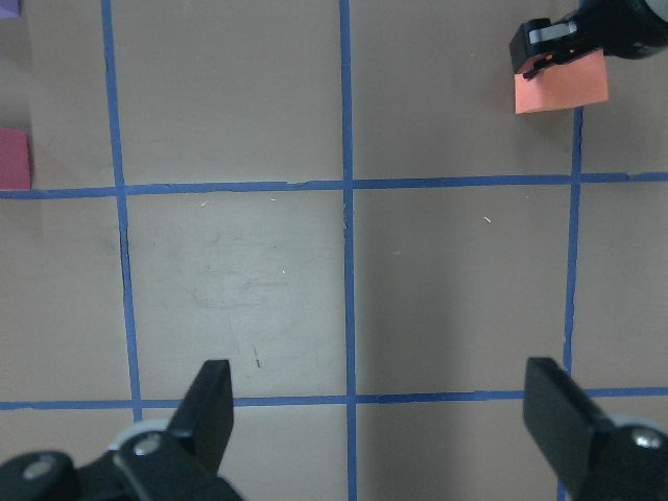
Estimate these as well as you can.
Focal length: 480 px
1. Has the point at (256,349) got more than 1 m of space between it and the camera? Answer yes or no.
No.
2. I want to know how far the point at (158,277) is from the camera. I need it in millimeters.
520
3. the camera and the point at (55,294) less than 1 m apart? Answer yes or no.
Yes.
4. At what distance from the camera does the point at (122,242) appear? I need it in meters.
0.517
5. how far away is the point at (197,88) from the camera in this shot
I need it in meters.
0.503
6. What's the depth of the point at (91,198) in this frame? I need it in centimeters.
51.3
